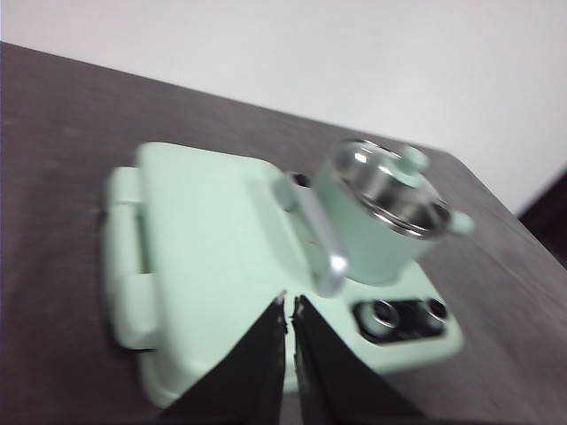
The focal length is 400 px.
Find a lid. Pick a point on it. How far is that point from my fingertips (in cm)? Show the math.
Where the fingertips would meet: pixel (293, 309), depth ≈ 12.3 cm
Lid: pixel (383, 179), depth ≈ 44.4 cm
Forward = object depth - fingertip depth = 44.4 - 12.3 = 32.1 cm
Right of the fingertips ≈ 10.2 cm
Down from the fingertips ≈ -6.7 cm
Straight-line distance = √(forward² + right² + down²) = √(32.1² + 10.2² + (-6.7)²) = 34.3 cm
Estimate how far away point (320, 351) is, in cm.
8.7
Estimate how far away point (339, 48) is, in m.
0.775
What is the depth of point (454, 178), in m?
0.997
